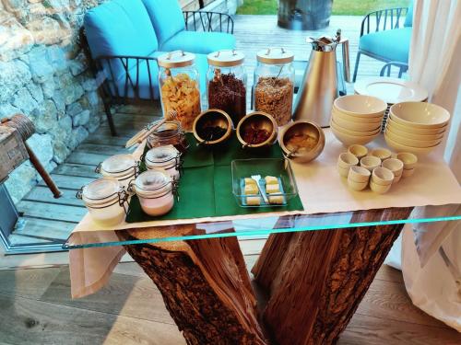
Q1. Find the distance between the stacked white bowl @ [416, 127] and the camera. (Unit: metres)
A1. 1.38

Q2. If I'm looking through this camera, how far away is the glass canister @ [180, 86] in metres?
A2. 1.57

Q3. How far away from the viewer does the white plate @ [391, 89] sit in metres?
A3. 1.58

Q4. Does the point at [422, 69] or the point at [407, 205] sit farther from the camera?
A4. point at [422, 69]

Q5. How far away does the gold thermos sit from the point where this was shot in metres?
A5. 1.55

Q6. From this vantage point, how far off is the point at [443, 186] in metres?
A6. 1.39

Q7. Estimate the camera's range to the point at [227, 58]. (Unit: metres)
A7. 1.55

